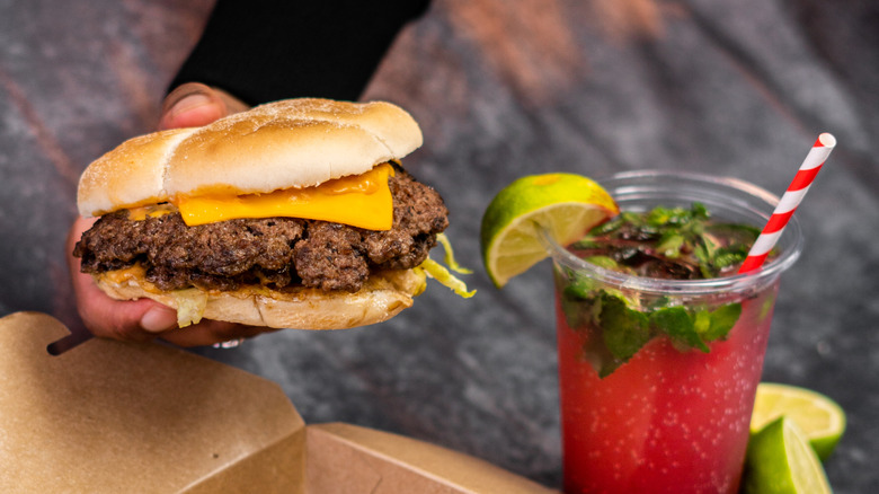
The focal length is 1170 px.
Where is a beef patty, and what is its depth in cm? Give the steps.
Pixel: (266, 246)
Edges: (73, 253), (445, 226)
Apparent size = sqrt((445 - 73)**2 + (253 - 226)**2) = 373 px
True size ~ 12.4 cm
Depth = focal length * true size / apparent size = 1170 * 12.4 / 373 = 38.9 cm
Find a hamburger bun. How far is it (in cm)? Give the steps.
Pixel: (259, 169)
Edges: (77, 200), (418, 146)
Apparent size = sqrt((418 - 77)**2 + (200 - 146)**2) = 345 px
True size ~ 11.5 cm
Depth = focal length * true size / apparent size = 1170 * 11.5 / 345 = 39.0 cm
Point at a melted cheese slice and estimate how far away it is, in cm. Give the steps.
Pixel: (304, 202)
Edges: (180, 209), (392, 200)
Apparent size = sqrt((392 - 180)**2 + (209 - 200)**2) = 212 px
True size ~ 7.0 cm
Depth = focal length * true size / apparent size = 1170 * 7.0 / 212 = 38.6 cm
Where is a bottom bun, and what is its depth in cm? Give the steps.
Pixel: (277, 302)
Edges: (99, 287), (410, 305)
Apparent size = sqrt((410 - 99)**2 + (305 - 287)**2) = 312 px
True size ~ 10.5 cm
Depth = focal length * true size / apparent size = 1170 * 10.5 / 312 = 39.4 cm
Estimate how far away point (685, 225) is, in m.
0.442
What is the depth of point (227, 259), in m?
0.379
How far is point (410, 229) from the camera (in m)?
0.396
